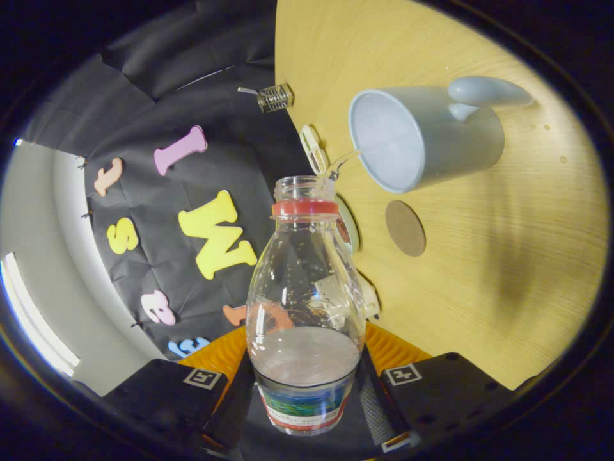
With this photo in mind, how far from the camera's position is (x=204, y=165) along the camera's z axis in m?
0.77

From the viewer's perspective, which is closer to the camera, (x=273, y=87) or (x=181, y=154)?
(x=273, y=87)

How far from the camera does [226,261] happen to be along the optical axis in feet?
2.70

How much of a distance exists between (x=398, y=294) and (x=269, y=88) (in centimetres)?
75.1

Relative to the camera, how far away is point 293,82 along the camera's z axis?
46.3cm

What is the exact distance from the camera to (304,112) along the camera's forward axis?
0.54 meters

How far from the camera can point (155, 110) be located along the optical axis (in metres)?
0.70

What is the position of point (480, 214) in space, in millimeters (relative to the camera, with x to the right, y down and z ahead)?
(183, -22, 164)

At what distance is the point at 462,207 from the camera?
0.623 ft

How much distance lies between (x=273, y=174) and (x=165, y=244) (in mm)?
623

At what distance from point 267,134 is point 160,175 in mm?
539

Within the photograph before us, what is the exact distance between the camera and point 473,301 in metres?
0.20

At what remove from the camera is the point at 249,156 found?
763mm

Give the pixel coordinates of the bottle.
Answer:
(304,308)

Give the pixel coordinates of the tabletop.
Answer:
(495, 269)

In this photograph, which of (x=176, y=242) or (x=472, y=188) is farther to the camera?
(x=176, y=242)

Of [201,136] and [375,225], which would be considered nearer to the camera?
[375,225]

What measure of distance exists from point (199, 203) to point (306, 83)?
2.180ft

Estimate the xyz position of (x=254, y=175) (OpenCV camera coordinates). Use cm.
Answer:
(-20.4, -24.9, 77.3)
